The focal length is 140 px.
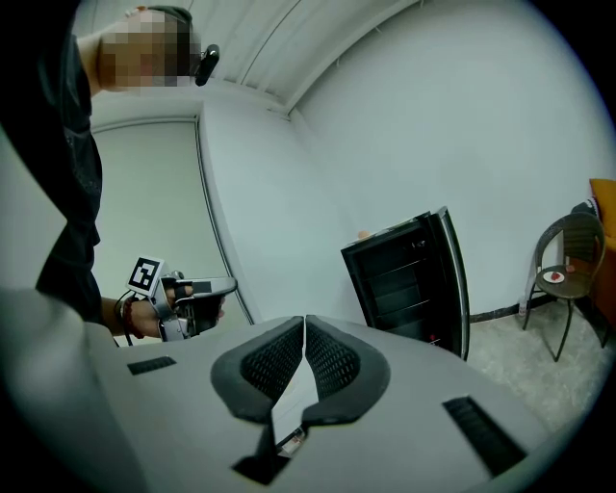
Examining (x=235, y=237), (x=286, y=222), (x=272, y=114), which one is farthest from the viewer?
(x=272, y=114)

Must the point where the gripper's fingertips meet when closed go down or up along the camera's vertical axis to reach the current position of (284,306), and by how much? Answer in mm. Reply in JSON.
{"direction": "down", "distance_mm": 295}

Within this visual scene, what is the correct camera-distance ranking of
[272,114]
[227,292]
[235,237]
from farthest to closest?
1. [272,114]
2. [235,237]
3. [227,292]

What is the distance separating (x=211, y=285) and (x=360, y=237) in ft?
1.863

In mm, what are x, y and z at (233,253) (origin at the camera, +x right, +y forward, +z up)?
(-399, 725, -46)

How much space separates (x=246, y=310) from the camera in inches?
29.62

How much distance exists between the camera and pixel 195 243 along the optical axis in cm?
74.0

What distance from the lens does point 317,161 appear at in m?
1.394

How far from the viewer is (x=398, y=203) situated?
3.269 feet

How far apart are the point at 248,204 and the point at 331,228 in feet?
2.456

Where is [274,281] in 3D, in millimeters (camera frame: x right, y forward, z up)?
(-187, 792, -205)

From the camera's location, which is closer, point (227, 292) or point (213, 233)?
point (227, 292)

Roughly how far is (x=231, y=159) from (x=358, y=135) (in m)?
1.055

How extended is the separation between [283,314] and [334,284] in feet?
1.611

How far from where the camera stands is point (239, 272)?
0.731m

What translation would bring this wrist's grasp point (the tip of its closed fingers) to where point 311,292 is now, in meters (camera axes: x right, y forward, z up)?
(0.028, 0.830, -0.260)

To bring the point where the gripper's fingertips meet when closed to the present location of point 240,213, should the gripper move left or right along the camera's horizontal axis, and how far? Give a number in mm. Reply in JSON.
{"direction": "left", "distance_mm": 379}

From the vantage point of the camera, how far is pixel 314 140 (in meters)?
1.352

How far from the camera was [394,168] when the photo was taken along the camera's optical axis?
95.0cm

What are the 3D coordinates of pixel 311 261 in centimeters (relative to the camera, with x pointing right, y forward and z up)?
(2.3, 102.1, -11.5)

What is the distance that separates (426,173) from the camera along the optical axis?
2.641 ft

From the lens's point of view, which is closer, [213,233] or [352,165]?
[213,233]

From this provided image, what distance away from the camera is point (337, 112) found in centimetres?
110.6

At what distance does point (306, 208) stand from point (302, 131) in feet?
3.376

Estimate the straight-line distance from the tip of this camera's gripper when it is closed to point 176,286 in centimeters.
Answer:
24.9

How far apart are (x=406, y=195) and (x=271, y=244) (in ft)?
3.382
